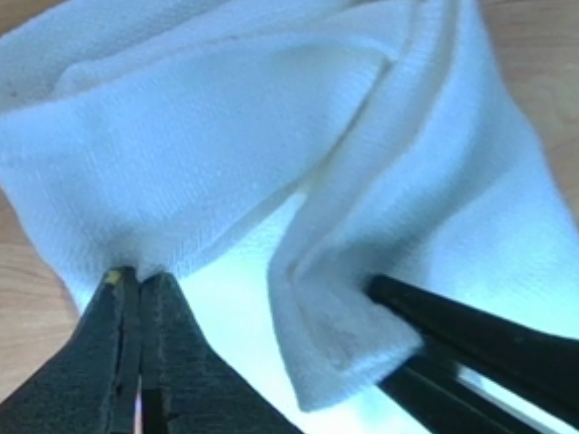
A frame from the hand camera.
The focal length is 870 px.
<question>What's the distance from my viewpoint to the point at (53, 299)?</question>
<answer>about 6.5 inches</answer>
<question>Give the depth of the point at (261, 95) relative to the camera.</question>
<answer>about 5.6 inches</answer>
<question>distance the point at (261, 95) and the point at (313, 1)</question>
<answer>about 0.7 inches</answer>
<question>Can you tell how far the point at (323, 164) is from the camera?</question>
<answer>about 5.9 inches</answer>
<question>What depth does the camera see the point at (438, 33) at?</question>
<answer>about 5.8 inches</answer>
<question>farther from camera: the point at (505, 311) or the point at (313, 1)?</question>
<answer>the point at (505, 311)</answer>
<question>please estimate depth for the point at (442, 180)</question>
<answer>about 6.2 inches</answer>
